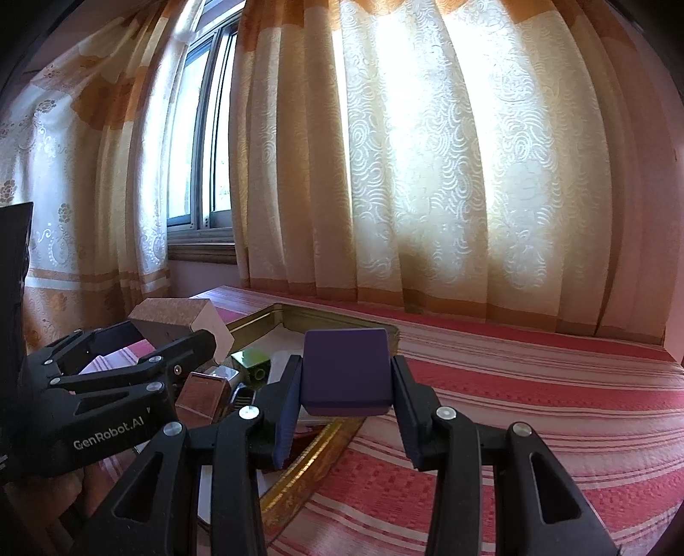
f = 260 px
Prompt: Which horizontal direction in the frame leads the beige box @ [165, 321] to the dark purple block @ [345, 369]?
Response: right

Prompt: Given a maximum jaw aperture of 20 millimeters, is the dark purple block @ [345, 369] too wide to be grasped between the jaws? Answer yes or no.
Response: yes

